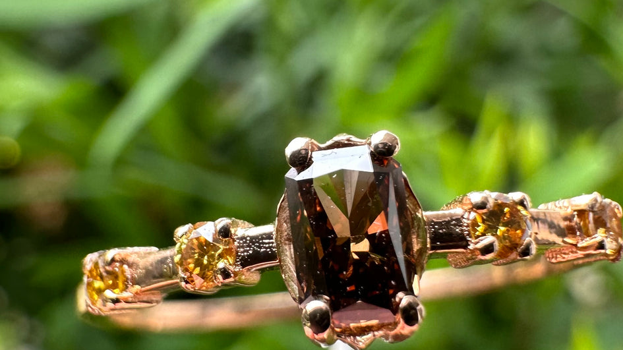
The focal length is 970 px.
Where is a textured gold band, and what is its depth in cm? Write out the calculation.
Pixel: (258, 250)
Edge pixels: (78, 292), (618, 225)
Apparent size = sqrt((618 - 78)**2 + (292 - 225)**2) = 544 px
True size ~ 2.0 cm
Distance = focal length * true size / apparent size = 970 * 2.0 / 544 = 3.6 cm
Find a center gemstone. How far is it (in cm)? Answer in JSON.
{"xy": [352, 237], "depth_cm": 3.3}
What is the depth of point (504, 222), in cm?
3.4
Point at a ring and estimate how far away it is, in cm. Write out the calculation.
Pixel: (350, 248)
Edge pixels: (86, 277), (618, 214)
Apparent size = sqrt((618 - 86)**2 + (277 - 214)**2) = 536 px
True size ~ 1.9 cm
Distance = focal length * true size / apparent size = 970 * 1.9 / 536 = 3.4 cm
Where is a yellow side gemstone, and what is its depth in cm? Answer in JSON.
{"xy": [202, 256], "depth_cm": 3.5}
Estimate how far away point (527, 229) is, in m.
0.034
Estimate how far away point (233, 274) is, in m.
0.035
